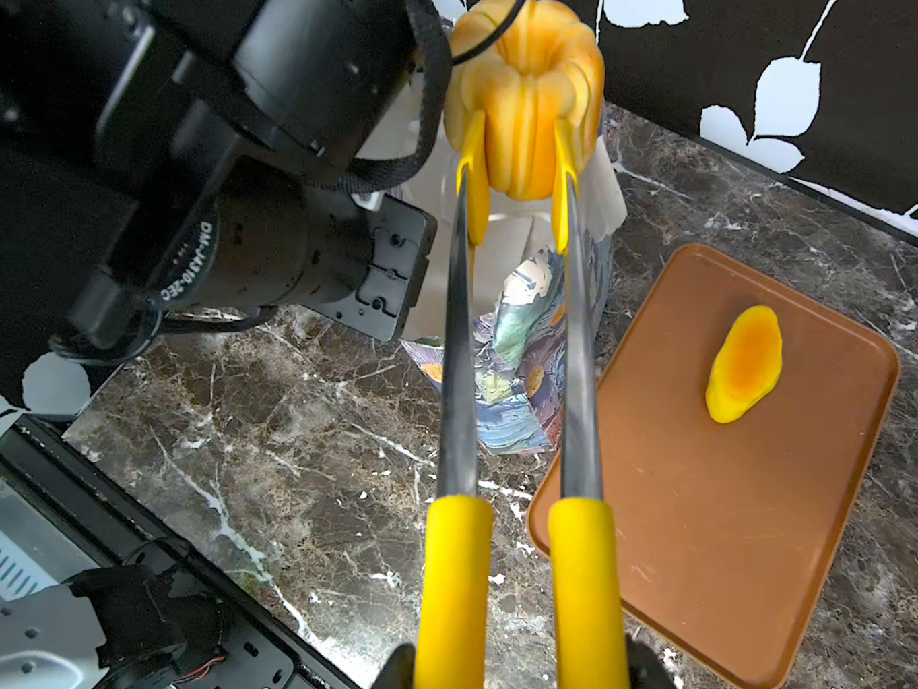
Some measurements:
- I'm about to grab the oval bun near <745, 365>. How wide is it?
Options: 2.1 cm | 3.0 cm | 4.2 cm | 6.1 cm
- 6.1 cm
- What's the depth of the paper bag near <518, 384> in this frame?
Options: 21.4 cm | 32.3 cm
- 32.3 cm
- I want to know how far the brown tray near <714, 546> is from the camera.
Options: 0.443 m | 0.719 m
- 0.443 m
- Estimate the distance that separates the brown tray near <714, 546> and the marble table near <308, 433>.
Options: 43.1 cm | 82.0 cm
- 43.1 cm
